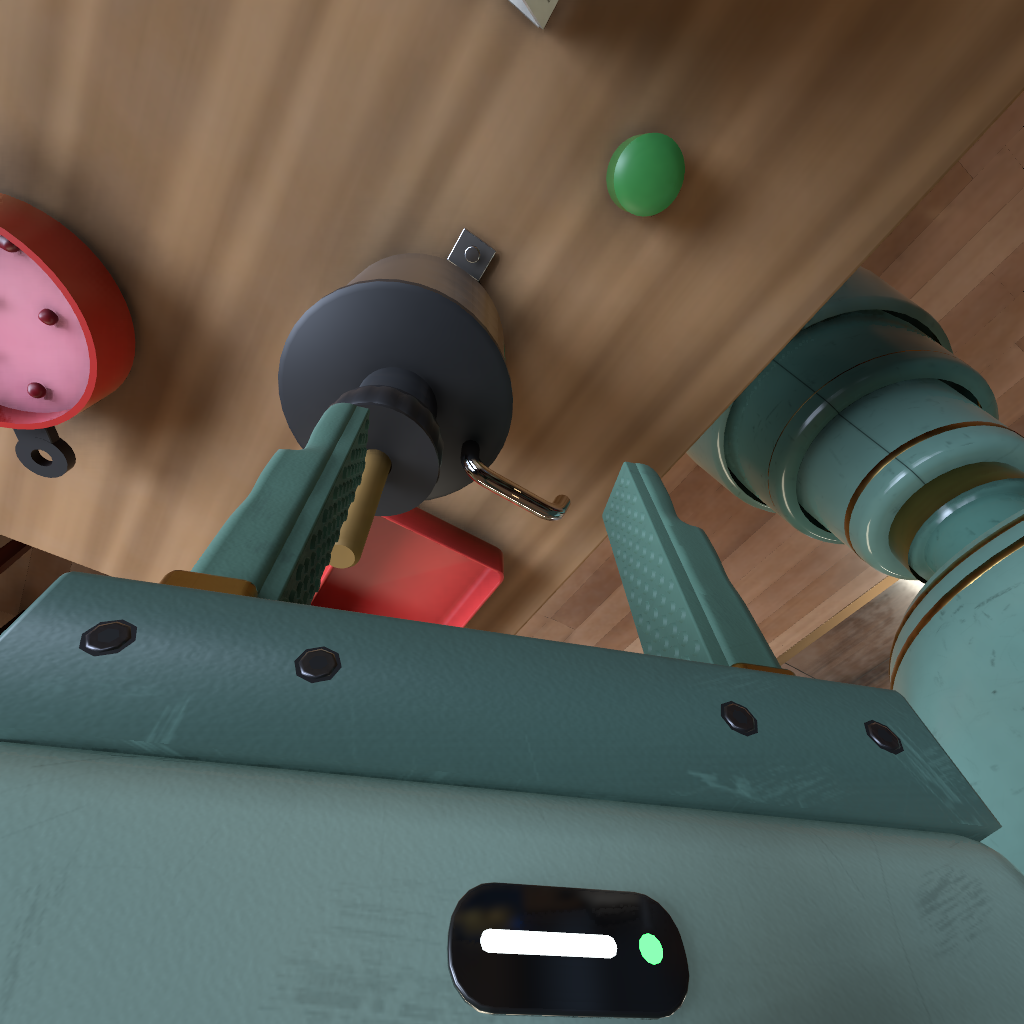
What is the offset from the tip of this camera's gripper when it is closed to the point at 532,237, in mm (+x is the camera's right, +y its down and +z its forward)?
(18, -161, 185)

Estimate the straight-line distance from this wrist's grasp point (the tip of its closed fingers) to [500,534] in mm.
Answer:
316

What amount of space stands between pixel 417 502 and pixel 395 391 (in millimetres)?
49

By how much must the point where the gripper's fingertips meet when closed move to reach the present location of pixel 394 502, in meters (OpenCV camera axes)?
(-0.048, 0.009, 0.086)

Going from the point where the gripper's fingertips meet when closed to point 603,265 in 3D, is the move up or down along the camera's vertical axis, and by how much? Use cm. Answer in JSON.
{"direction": "up", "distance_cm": 14.8}

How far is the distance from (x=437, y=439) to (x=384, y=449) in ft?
0.075

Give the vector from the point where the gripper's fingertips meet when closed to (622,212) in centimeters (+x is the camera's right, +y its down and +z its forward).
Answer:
(7.4, -17.3, 17.8)

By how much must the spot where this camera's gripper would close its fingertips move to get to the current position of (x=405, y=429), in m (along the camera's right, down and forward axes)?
(-0.039, -0.021, 0.066)

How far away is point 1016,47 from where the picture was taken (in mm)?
291

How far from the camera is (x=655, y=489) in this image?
0.140m

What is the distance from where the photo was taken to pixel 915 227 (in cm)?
106.2

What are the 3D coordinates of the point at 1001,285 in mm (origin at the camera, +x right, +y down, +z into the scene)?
(1042, -482, 1129)

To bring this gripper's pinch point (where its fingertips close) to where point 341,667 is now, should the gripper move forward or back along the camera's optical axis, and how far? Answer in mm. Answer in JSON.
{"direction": "back", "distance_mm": 94}

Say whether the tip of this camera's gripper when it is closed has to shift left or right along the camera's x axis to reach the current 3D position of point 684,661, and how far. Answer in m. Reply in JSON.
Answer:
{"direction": "right", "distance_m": 0.028}

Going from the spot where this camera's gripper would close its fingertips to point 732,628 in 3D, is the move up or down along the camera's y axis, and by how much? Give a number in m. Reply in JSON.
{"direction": "down", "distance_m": 0.035}

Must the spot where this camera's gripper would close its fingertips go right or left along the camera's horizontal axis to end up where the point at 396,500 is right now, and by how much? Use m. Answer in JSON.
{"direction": "left", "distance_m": 0.047}

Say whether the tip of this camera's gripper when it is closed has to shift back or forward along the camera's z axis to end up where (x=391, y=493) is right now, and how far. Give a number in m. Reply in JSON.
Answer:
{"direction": "forward", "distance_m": 0.083}

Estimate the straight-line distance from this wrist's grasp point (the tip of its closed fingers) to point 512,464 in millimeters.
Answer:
277

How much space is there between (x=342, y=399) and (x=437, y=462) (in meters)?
0.047

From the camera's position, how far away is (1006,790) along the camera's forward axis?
297mm
